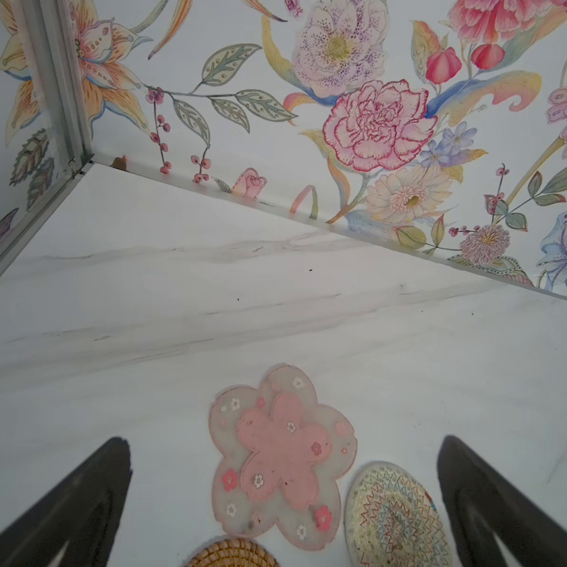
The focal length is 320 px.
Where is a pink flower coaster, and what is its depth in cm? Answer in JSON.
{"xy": [287, 443], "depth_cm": 32.0}
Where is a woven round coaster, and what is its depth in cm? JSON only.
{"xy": [394, 528], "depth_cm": 30.0}
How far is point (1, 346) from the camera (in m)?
0.30
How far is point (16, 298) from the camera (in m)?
0.33
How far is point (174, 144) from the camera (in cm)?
50.9
